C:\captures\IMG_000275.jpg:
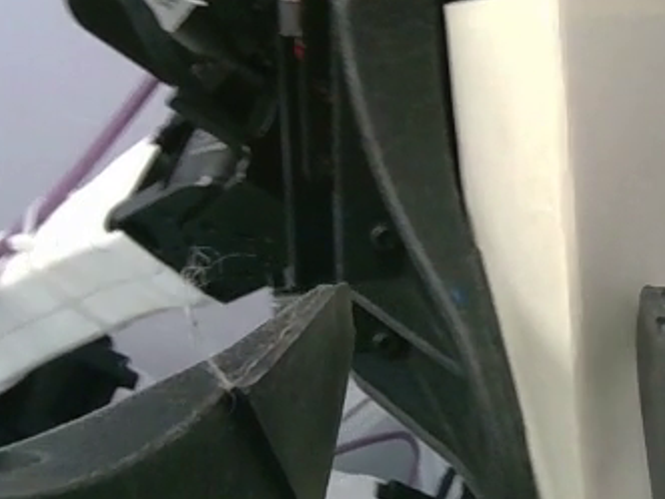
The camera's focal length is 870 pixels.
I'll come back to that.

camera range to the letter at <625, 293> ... 13.6 cm.
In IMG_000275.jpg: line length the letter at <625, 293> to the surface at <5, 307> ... 34.2 cm.
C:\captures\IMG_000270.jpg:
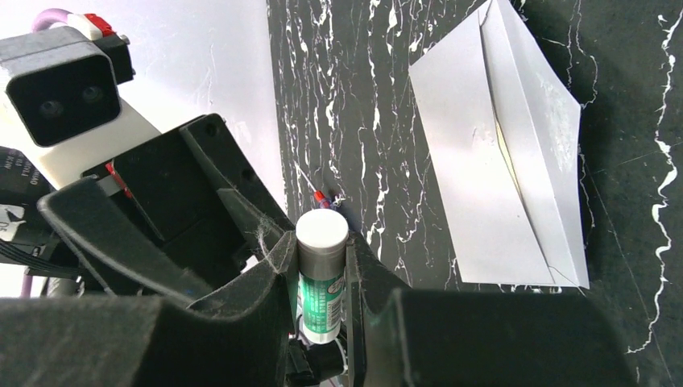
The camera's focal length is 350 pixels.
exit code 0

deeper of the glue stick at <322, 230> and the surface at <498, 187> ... The surface at <498, 187>.
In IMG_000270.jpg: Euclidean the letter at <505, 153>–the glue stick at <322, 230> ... 20.0 cm.
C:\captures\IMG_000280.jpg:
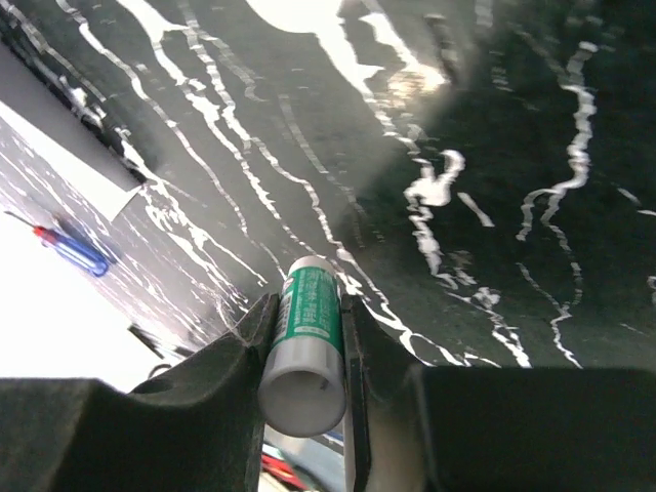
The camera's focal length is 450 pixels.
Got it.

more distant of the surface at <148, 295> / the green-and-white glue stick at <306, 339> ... The surface at <148, 295>.
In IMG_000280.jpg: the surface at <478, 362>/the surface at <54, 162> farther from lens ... The surface at <54, 162>.
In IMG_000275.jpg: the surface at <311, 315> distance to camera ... 12.8 cm.
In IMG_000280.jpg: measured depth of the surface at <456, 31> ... 8.1 cm.
